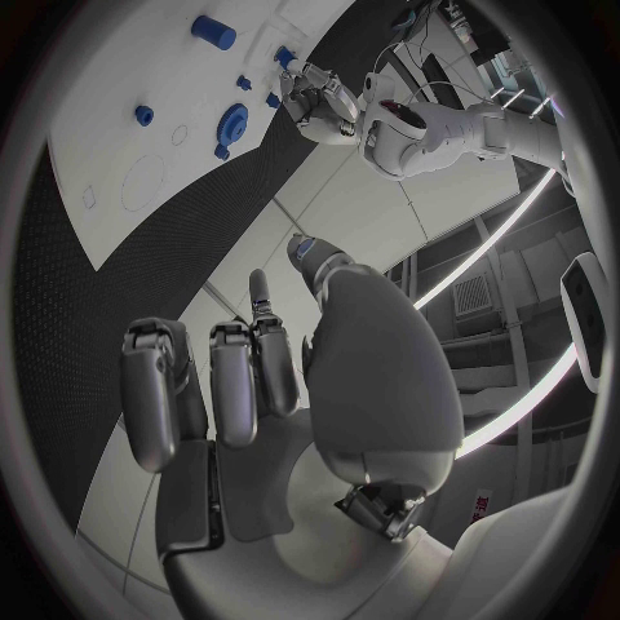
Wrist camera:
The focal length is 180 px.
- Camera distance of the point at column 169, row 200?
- I'd estimate 0.205 meters.
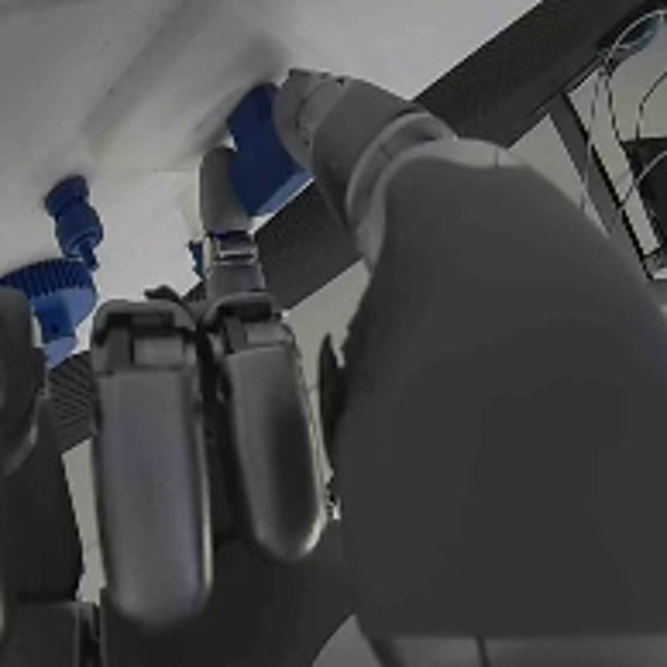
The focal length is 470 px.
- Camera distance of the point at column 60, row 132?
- I'd estimate 0.097 meters.
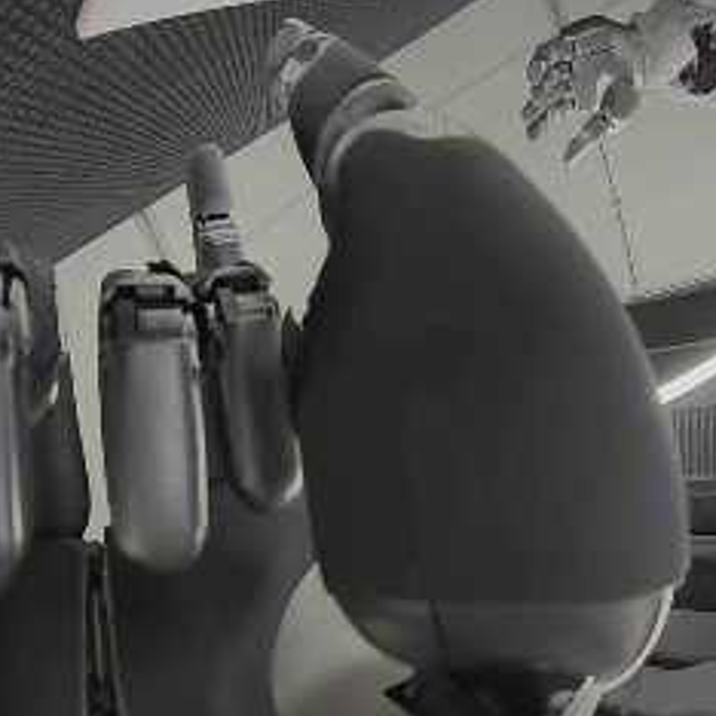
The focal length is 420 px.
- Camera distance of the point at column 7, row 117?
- I'd estimate 0.138 meters.
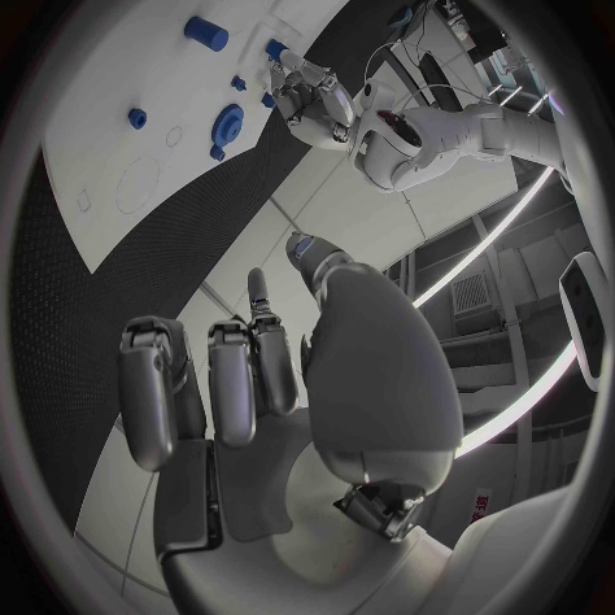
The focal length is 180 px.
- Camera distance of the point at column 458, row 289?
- I'd estimate 1.974 meters.
